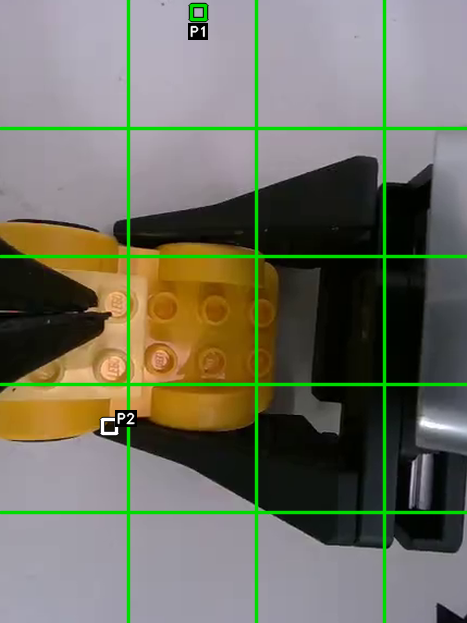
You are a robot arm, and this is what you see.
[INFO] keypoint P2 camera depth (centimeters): 13.0
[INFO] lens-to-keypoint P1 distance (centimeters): 15.4
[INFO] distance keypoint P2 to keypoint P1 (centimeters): 14.9
